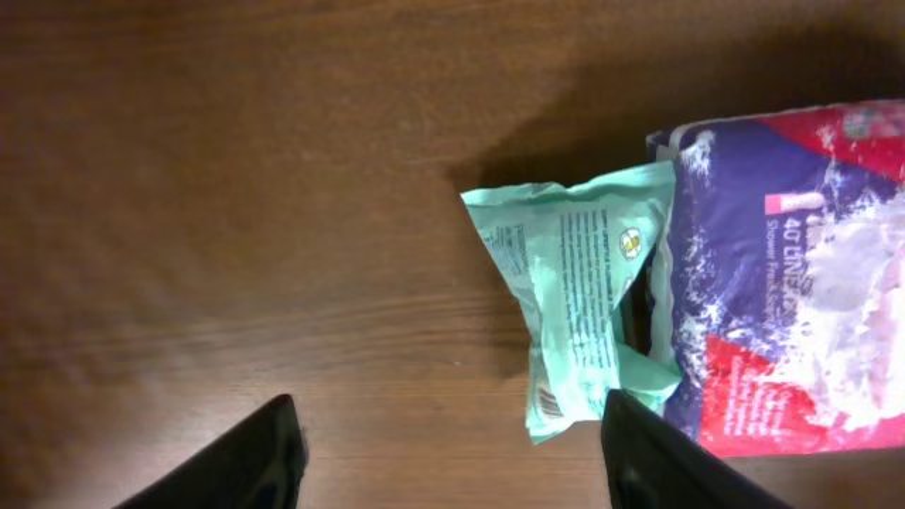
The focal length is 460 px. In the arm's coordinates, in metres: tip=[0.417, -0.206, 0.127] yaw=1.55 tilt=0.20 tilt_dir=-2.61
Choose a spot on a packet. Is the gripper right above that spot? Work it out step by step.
Packet: at (778, 270)
Going straight down, the gripper lands at: (482, 247)
Error right in the picture ≈ 0.102 m
Error up in the picture ≈ 0.013 m (as if seen from straight overhead; perspective puts the point's pixel below the landing spot)
Picture right, in the arm's axes = (cos(yaw), sin(yaw)) = (cos(1.55), sin(1.55)) = (0.021, 1.000)
Picture up, in the arm's axes = (-sin(yaw), cos(yaw)) = (-1.000, 0.021)
Move = error right × picture right + error up × picture up = 0.102 × (0.021, 1.000) + 0.013 × (-1.000, 0.021) = (-0.011, 0.102) m
Target = tip + move = (0.417, -0.206) + (-0.011, 0.102) = (0.406, -0.104) m
Distance to move = √((-0.011)² + 0.102²) = 0.103 m
Lined up (within 0.02 m)? 0.103 ≥ 0.02, so no
